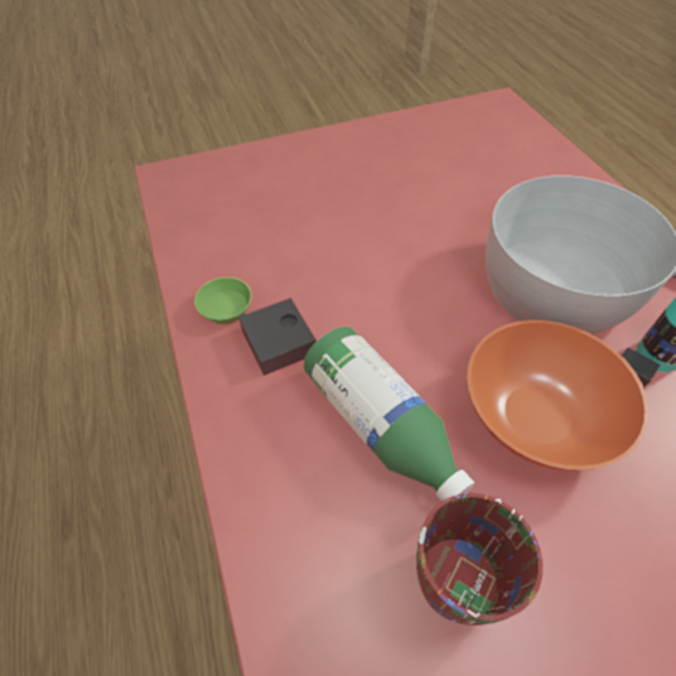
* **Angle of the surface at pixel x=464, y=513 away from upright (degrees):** 6
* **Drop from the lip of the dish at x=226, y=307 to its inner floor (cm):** 1.5
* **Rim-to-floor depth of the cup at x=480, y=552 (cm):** 7.6
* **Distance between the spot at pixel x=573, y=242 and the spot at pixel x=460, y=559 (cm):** 42.1
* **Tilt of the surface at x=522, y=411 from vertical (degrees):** 90
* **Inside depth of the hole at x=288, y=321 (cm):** 0.6
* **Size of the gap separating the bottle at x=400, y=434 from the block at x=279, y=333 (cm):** 2.3
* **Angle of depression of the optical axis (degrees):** 53
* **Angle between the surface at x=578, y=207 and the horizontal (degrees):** 83
